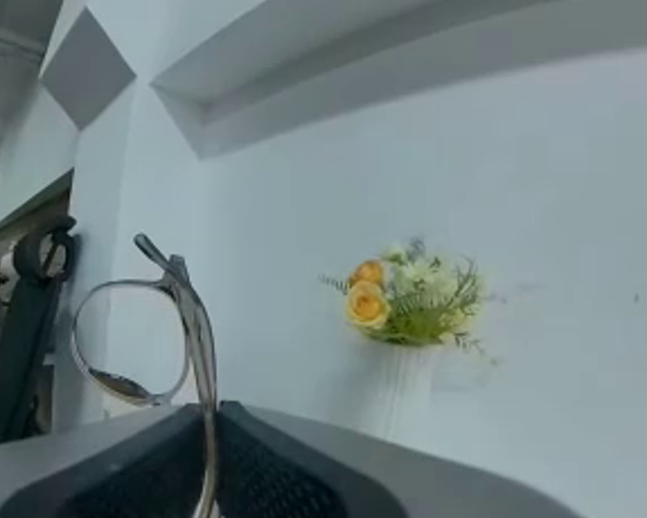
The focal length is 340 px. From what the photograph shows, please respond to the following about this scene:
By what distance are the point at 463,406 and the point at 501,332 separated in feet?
0.34

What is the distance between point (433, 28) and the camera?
0.48m

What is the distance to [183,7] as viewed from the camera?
59.4cm

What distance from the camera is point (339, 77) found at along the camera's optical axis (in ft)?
1.88

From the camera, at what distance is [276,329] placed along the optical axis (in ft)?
1.99

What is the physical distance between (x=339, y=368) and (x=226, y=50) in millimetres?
606

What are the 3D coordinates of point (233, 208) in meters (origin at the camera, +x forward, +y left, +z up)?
(0.692, 0.186, 0.107)

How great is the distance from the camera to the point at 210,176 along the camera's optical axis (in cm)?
73.8

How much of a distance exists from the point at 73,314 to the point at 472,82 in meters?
0.95

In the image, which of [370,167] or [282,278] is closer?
[370,167]

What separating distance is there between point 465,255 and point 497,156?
0.442 ft

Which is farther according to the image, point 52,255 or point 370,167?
point 52,255

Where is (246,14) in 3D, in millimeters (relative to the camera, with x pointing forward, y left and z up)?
(481, 105, 407)

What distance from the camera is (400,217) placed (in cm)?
50.8

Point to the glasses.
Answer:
(154, 347)

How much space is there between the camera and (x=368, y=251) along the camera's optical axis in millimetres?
529

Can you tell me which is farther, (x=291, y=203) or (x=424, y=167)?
(x=291, y=203)

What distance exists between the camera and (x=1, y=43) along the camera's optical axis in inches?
65.45
